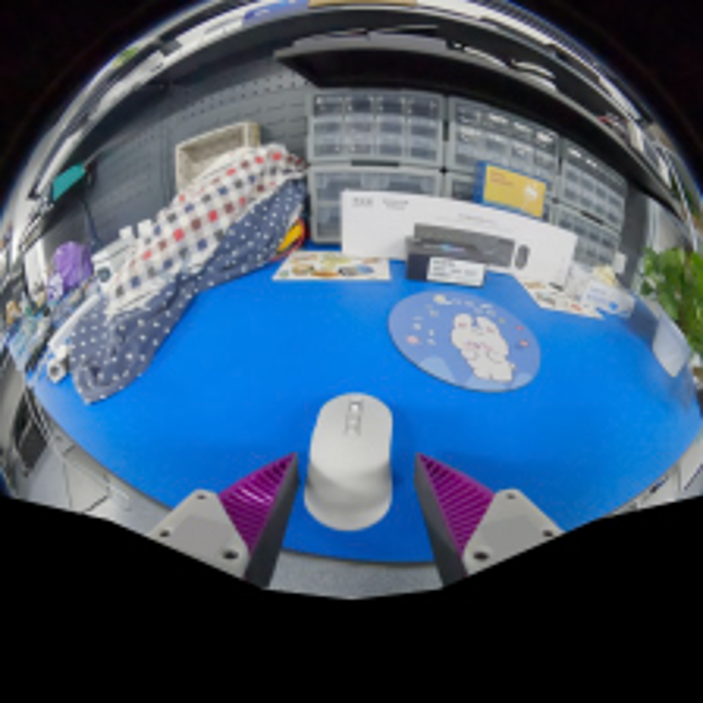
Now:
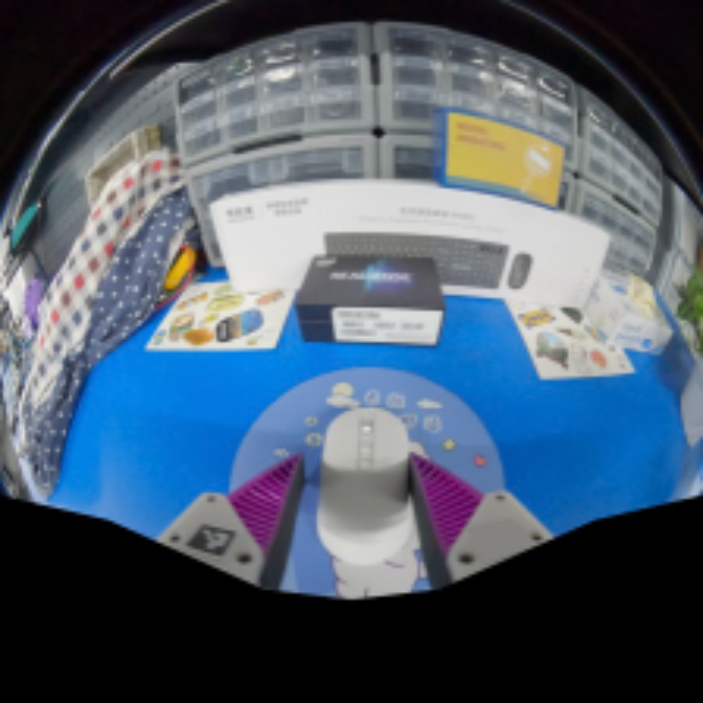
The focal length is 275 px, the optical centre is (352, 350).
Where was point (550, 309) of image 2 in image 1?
[541, 282]
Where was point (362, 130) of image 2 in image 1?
[435, 168]
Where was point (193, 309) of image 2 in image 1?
[306, 262]
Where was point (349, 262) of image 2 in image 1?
[429, 241]
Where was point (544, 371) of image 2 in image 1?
[542, 305]
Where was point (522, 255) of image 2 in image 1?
[523, 247]
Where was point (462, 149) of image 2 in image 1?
[492, 185]
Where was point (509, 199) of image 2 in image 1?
[516, 214]
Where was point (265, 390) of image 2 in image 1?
[391, 297]
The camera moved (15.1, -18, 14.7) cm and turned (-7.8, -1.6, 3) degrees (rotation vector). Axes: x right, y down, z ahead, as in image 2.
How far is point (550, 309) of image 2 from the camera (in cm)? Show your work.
Match in image 1: (541, 282)
Lens distortion: too large to triangulate
Estimated depth ~ 31.2 cm
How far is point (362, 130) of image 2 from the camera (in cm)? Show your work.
Match in image 1: (435, 168)
Lens distortion: too large to triangulate
Estimated depth ~ 24.7 cm
